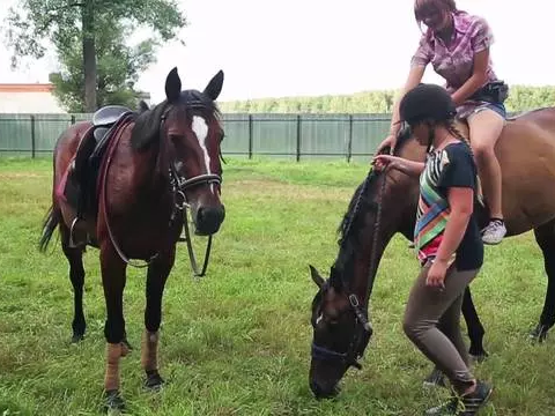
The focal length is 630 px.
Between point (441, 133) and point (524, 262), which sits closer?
point (441, 133)

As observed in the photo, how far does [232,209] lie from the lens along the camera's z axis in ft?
33.9

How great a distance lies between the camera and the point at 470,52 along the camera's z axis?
3.64 meters

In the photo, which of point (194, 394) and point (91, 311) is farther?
point (91, 311)

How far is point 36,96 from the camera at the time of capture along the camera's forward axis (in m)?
46.2

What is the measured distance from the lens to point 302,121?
24.0 m

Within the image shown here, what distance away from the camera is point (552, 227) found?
191 inches

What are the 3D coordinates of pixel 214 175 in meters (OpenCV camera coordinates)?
(-0.30, -0.16, 3.02)

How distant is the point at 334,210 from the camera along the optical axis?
34.3ft

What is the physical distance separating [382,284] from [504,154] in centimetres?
225

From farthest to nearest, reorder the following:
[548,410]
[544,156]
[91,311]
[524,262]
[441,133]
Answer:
[524,262], [91,311], [544,156], [548,410], [441,133]

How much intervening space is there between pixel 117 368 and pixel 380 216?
164 cm

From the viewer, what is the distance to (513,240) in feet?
27.1

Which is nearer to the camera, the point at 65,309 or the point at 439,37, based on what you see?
the point at 439,37

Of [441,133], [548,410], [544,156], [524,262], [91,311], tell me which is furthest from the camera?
[524,262]

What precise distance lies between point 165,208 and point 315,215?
663cm

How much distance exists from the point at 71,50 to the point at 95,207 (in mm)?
29805

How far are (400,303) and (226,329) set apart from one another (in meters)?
1.65

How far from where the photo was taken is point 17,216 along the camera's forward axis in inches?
370

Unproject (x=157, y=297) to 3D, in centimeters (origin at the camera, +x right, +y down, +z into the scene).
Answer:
(-72, 54, 376)

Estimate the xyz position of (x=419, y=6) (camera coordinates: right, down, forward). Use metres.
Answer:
(0.79, -1.12, 3.53)

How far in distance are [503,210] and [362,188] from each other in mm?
1079

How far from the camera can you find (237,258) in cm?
693
